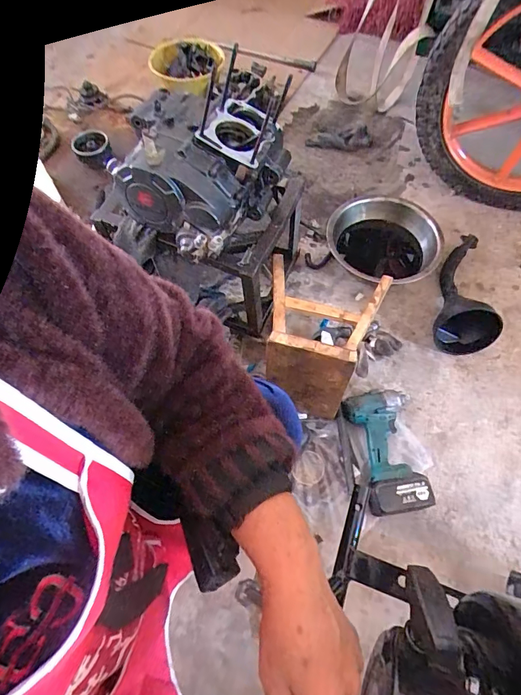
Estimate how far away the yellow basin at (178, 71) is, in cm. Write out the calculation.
Endpoints: (147, 60), (224, 60)
Physical size ≈ 25.1 cm
Size in pixels = 224 - 147 = 77 px
Focal length ≈ 410 px
Distance from the camera = focal length · physical size / size in pixels = 410 · 25.1 / 77 = 133.6 cm
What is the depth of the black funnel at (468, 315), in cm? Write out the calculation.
Endpoints: (461, 236), (493, 342)
Physical size ≈ 27.1 cm
Size in pixels = √((493 - 461)² + (342 - 236)²) = 111 px
Distance from the camera = focal length · physical size / size in pixels = 410 · 27.1 / 111 = 100.1 cm
